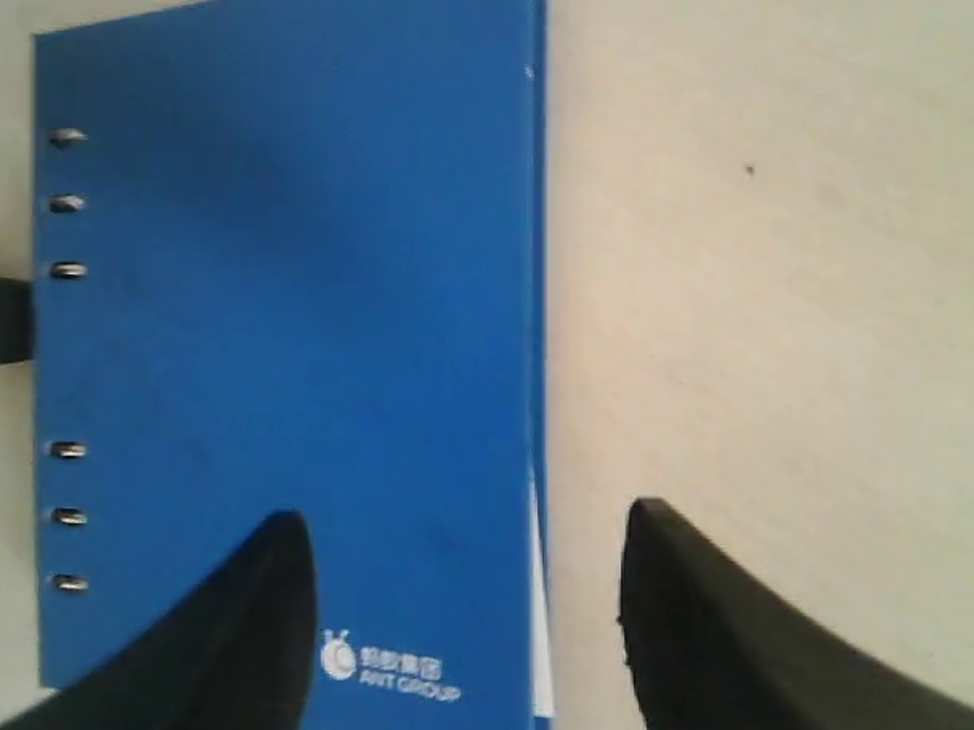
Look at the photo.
The left/right displacement of the blue binder relative to the tool tip is 42 mm to the left.
Aligning the fingers with the blue binder, as seen in the wrist camera, takes a vertical move of 20 mm up.
The forward offset of the blue binder from the gripper's fingertips along the gripper's pointing direction is 87 mm.
